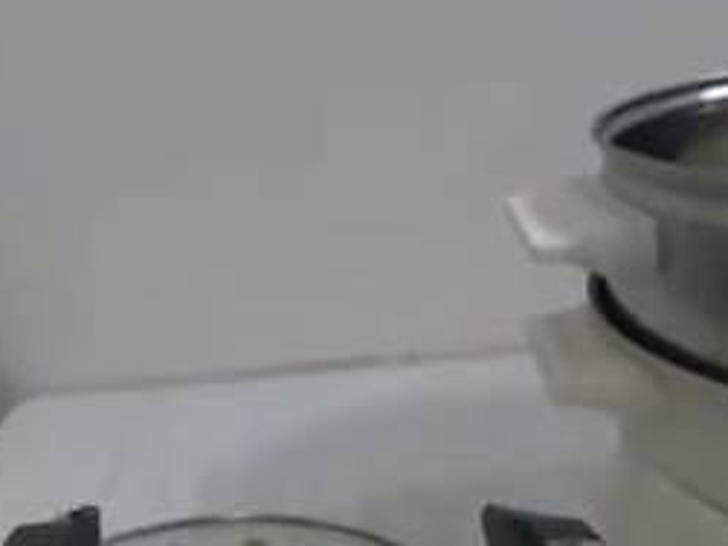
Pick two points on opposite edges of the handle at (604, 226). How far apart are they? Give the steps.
Real size ≈ 5.2 cm
Edges: (517, 226), (654, 226)
Apparent size = 654 - 517 = 137 px
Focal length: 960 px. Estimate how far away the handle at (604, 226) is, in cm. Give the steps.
Depth = focal length * real size / apparent size = 960 * 5.2 / 137 = 36.4 cm
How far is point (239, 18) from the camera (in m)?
0.685
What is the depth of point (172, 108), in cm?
71.0
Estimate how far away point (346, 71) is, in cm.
68.9
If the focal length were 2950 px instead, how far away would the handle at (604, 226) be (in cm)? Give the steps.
Depth = focal length * real size / apparent size = 2950 * 5.2 / 137 = 112.0 cm
